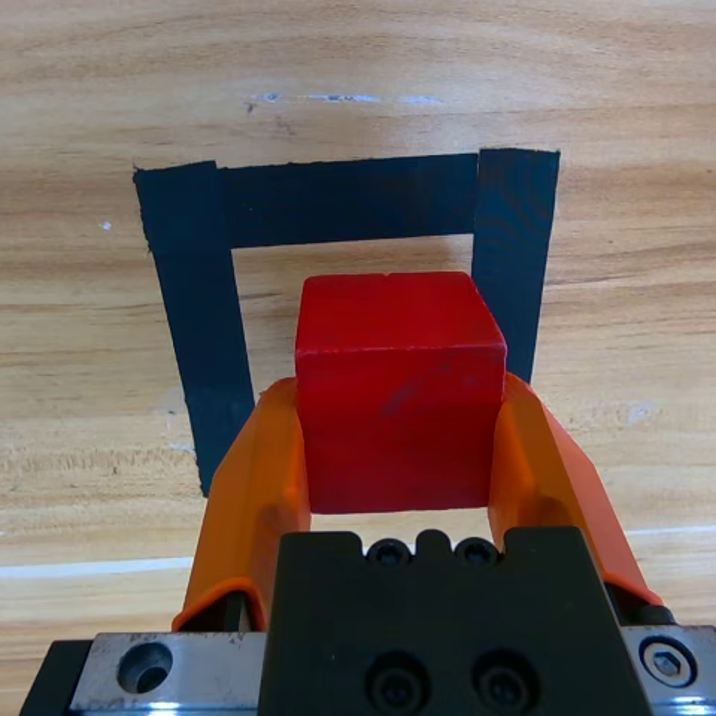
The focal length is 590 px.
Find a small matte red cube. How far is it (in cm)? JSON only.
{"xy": [399, 351], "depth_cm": 10.8}
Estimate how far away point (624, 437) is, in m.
0.186
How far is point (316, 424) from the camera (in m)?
0.116
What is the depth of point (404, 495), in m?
0.124
